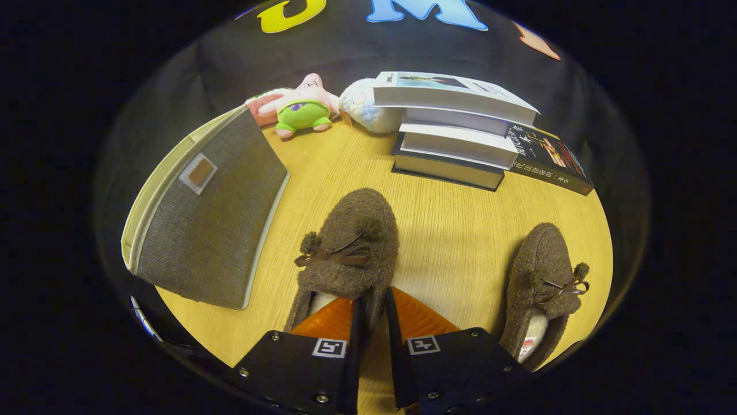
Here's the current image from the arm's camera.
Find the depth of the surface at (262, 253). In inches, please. Around 7.1 in
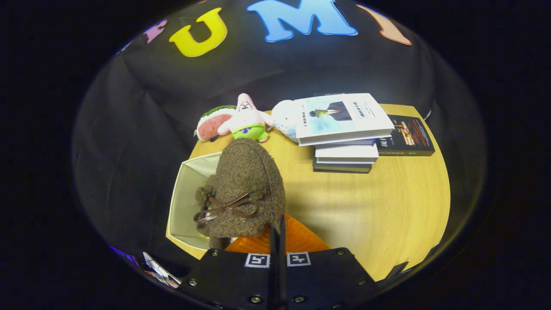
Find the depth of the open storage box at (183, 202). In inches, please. Around 12.1 in
